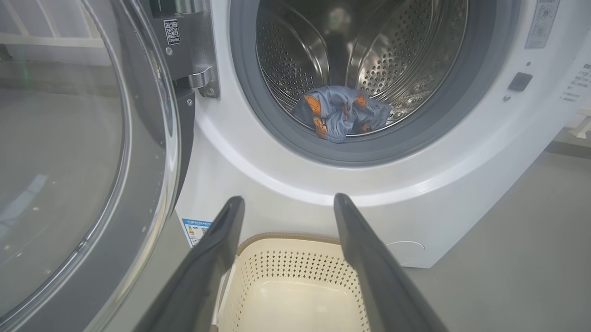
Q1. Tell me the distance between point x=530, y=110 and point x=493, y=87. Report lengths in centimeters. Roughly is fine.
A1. 7 centimeters.

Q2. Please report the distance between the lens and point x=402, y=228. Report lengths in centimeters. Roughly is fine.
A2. 41 centimeters.

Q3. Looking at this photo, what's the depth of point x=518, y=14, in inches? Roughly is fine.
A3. 8 inches.

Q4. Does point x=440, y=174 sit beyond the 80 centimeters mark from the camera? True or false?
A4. False.

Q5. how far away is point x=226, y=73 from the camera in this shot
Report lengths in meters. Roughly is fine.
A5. 0.26 meters.

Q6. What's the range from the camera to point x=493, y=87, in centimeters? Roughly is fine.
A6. 26 centimeters.

